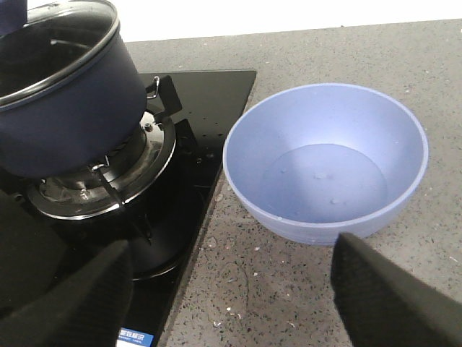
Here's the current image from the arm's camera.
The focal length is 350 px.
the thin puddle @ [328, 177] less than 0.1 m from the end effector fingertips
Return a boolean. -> False
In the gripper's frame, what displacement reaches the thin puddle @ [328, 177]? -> 0.089 m to the right; 0.052 m down; 0.198 m forward
